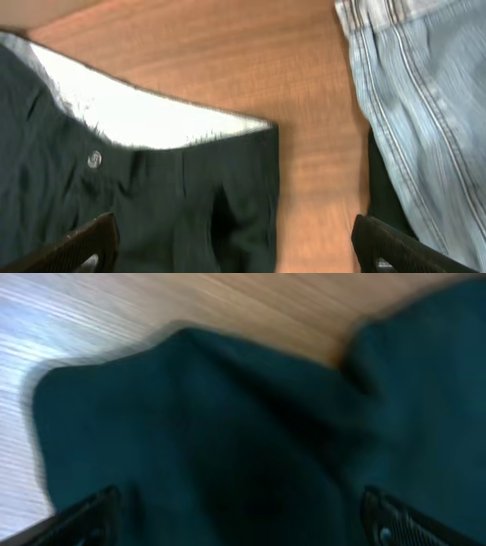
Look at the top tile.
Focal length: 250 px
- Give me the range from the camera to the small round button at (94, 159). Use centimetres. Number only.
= 28.9
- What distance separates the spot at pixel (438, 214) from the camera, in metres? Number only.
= 0.187
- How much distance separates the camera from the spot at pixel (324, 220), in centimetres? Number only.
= 22.6
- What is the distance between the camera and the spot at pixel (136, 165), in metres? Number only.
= 0.275
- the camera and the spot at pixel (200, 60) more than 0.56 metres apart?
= No
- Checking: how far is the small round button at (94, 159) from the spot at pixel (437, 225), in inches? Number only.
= 13.5
